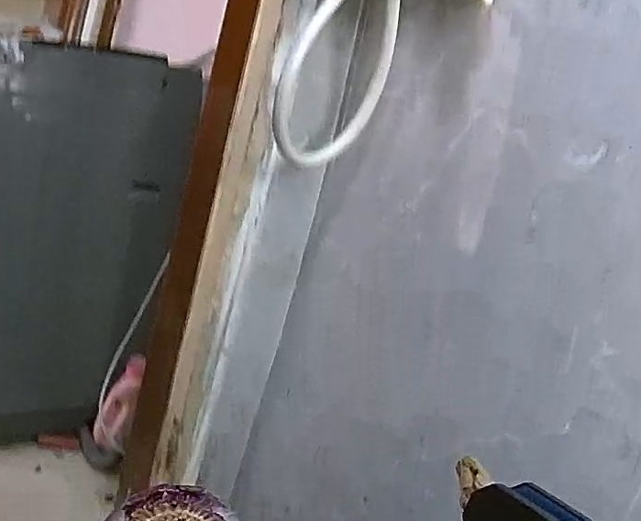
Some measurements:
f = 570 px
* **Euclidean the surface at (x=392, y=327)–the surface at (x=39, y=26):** 161.2 centimeters
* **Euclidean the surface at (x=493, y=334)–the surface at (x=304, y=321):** 32.3 centimeters
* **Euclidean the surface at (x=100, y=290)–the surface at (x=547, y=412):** 86.5 centimeters
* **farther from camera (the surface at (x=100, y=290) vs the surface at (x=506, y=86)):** The surface at (x=100, y=290)
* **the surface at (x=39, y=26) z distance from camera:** 164.4 centimeters
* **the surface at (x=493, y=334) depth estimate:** 65.5 centimeters
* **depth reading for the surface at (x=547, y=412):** 59.0 centimeters
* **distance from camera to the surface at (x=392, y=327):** 75.9 centimeters
